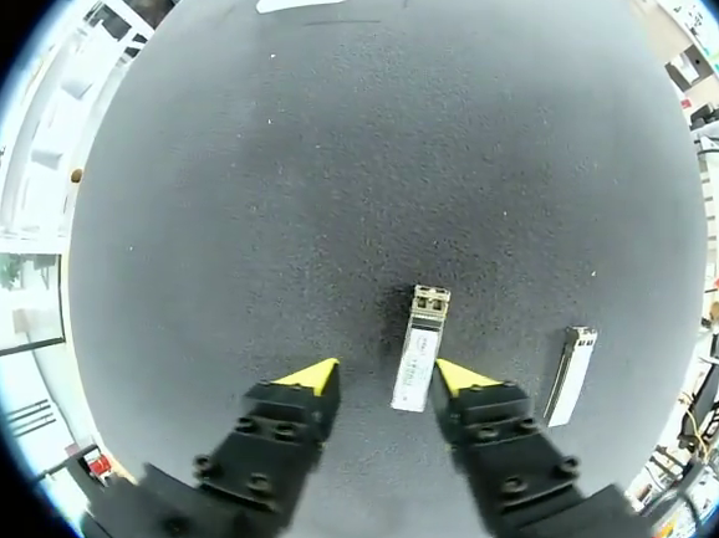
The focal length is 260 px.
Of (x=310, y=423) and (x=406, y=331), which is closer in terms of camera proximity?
(x=310, y=423)

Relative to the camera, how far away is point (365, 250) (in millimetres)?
115

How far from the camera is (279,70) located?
0.398 feet

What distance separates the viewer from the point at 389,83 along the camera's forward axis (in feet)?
0.37

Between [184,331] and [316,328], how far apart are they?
88 millimetres

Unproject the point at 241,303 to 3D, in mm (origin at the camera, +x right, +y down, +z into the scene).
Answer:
(-60, 18, 124)

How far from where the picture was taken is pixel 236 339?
124 millimetres

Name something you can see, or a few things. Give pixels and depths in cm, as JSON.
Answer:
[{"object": "module", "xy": [418, 349], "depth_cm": 10.4}]

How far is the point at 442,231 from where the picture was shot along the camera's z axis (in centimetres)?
11.0

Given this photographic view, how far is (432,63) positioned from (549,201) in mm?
99

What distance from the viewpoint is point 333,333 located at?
0.12 metres

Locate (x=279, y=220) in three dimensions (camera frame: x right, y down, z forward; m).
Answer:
(-0.039, -0.023, 0.121)

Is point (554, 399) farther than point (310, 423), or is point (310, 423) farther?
point (554, 399)

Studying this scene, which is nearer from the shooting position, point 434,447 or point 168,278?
point 434,447

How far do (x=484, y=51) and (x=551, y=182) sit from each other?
0.09 m

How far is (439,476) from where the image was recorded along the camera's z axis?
0.11 m

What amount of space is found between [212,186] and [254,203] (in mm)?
33

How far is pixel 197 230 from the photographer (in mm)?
128
